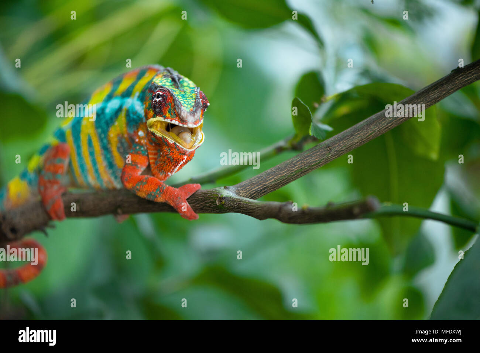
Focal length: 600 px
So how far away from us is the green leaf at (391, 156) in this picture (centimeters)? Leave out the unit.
33.0
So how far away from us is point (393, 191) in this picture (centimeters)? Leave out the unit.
33.4
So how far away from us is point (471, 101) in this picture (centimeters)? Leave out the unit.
36.0
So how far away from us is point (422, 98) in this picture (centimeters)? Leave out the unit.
24.3
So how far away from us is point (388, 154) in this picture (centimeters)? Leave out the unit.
32.9
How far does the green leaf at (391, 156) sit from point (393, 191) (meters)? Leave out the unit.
0.020
